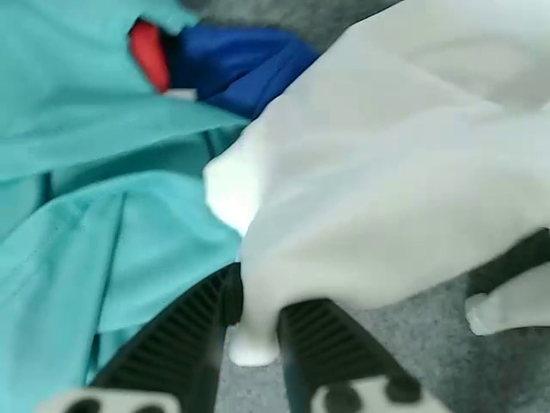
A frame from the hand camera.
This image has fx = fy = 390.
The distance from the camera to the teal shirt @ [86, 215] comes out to seventeen centimetres.
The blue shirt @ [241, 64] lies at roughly twenty centimetres from the camera.
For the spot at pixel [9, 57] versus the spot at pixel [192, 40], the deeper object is the spot at pixel [192, 40].
